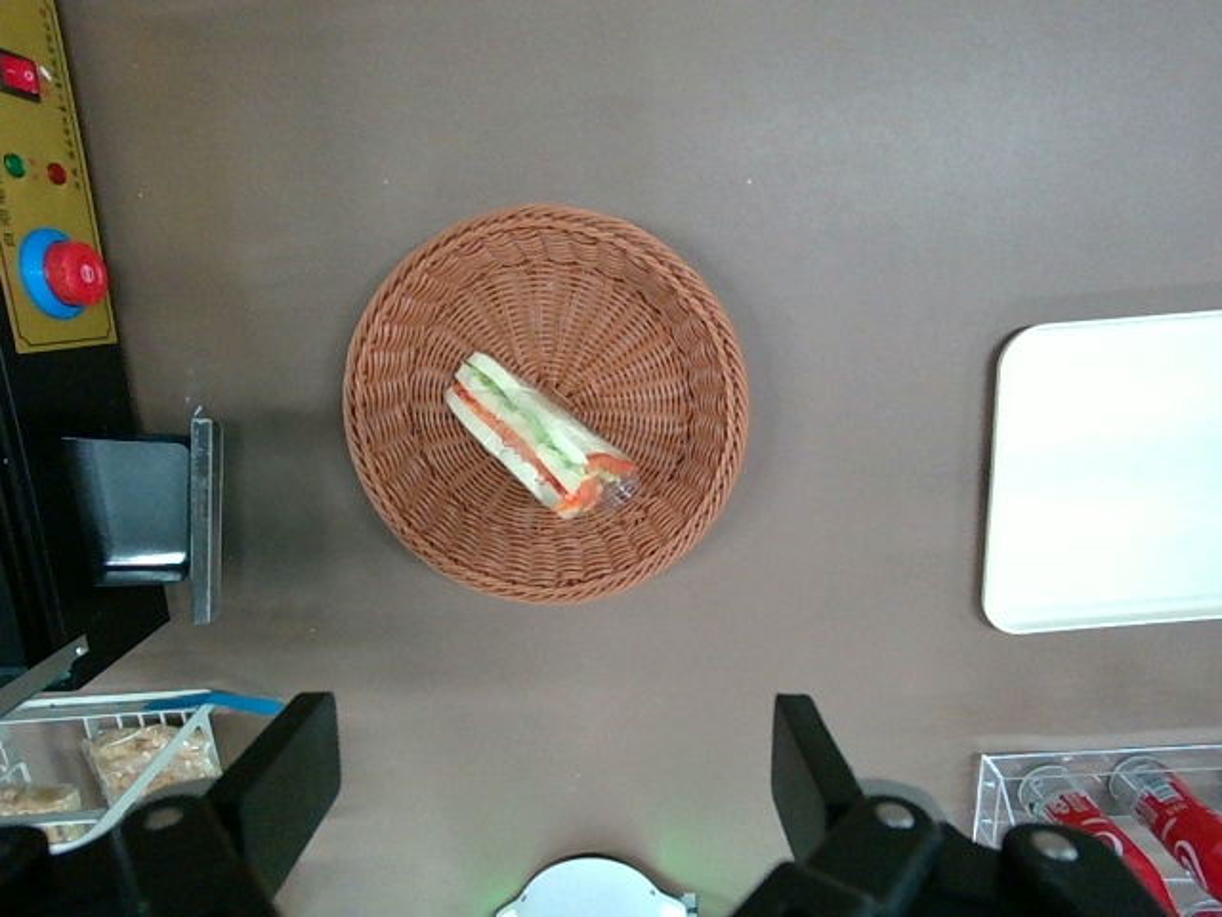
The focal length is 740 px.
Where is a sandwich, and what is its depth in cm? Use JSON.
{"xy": [543, 436], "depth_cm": 49.7}
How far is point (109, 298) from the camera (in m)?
0.562
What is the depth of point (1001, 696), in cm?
66.6
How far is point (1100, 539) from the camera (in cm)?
62.2
